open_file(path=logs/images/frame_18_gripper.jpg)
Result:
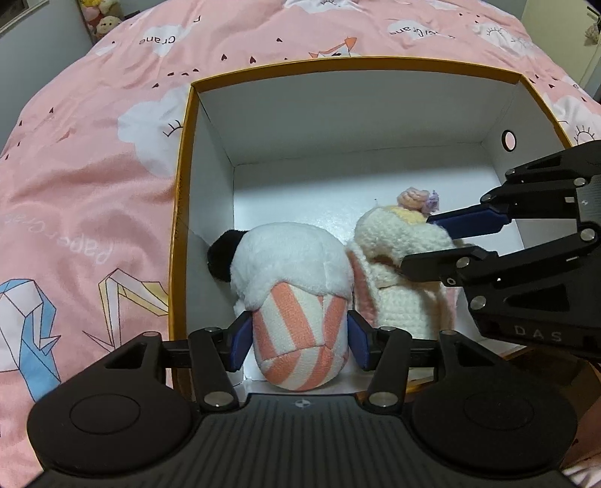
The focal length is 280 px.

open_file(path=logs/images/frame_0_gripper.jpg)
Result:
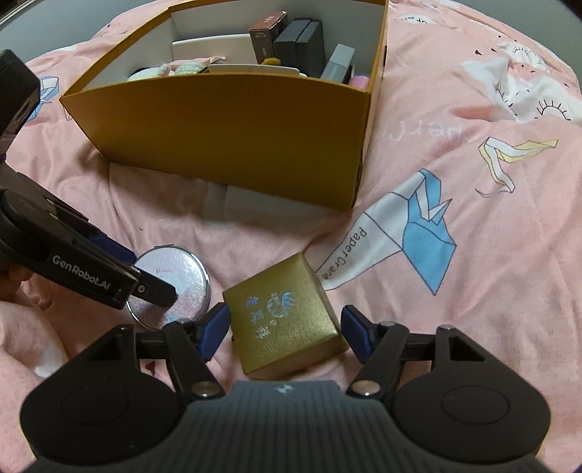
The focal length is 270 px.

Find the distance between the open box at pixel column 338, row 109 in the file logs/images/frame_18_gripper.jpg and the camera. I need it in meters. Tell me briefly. Somewhere near 0.207m.
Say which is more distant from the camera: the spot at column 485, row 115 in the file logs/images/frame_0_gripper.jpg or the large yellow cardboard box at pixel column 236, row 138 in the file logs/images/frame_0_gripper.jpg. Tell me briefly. The spot at column 485, row 115 in the file logs/images/frame_0_gripper.jpg is the farther one.
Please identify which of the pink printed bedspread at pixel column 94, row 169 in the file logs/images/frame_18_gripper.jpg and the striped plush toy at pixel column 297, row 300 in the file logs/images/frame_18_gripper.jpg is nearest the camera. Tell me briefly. The striped plush toy, I think.
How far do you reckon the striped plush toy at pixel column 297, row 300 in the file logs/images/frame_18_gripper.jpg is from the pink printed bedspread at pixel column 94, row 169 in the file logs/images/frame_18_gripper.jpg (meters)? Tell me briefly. It comes to 0.233m.
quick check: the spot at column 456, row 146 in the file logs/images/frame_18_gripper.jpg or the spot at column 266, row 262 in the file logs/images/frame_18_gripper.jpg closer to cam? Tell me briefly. The spot at column 266, row 262 in the file logs/images/frame_18_gripper.jpg is closer to the camera.
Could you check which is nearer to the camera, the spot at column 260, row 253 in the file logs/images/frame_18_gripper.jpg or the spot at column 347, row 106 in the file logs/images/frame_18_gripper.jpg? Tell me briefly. It looks like the spot at column 260, row 253 in the file logs/images/frame_18_gripper.jpg is nearer.
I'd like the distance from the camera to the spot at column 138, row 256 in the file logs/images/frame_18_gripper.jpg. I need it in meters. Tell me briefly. Its depth is about 0.199m.
